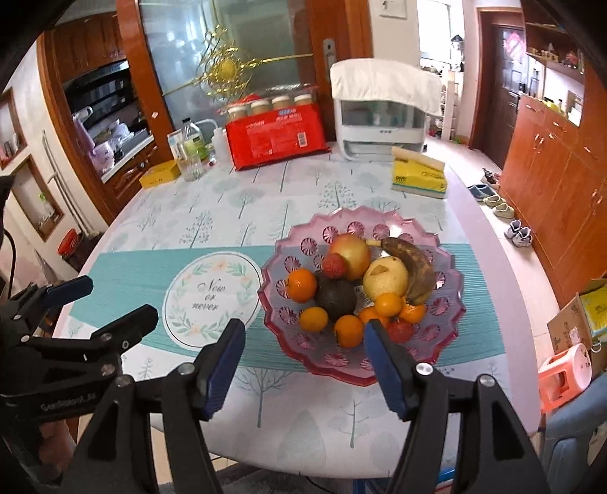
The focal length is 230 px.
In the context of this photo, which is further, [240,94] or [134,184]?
[134,184]

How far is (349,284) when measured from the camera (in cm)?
30.0

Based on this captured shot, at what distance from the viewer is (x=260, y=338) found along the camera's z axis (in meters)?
0.319

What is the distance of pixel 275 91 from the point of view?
24.46 inches

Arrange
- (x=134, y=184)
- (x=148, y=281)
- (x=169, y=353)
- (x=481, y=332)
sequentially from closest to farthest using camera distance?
(x=481, y=332) → (x=169, y=353) → (x=148, y=281) → (x=134, y=184)

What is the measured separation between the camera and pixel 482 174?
5.597 ft

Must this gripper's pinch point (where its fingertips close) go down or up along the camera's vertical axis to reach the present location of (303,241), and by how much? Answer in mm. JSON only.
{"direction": "up", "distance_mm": 68}

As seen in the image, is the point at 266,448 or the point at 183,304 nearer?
the point at 266,448

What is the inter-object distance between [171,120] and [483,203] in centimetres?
223.8

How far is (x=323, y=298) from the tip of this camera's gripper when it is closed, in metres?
0.166

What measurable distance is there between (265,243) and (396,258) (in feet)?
0.807

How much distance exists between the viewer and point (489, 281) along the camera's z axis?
31.7 centimetres

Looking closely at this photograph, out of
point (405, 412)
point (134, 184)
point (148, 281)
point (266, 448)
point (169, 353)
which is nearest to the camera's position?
point (405, 412)

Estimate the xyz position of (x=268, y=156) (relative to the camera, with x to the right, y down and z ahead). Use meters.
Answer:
(-0.106, -0.306, 0.626)

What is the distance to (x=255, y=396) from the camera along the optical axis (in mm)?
264

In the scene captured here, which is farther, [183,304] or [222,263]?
[222,263]

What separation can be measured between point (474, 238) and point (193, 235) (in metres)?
0.614

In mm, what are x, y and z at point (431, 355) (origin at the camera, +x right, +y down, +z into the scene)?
(136, 100, 205)

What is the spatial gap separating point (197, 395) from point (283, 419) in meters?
0.233

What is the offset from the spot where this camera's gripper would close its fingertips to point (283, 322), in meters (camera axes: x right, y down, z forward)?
(-0.025, 0.036, 0.141)

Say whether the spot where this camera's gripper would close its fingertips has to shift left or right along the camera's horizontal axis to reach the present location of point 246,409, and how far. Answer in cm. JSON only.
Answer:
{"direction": "left", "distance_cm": 7.7}

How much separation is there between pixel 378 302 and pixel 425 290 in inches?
2.39

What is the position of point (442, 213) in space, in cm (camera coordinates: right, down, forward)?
(30.4, -10.5, 43.7)

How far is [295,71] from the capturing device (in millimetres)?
590

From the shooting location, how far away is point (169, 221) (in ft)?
1.788

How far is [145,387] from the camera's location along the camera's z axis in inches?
2.44

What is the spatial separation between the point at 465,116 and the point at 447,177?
288.4 centimetres
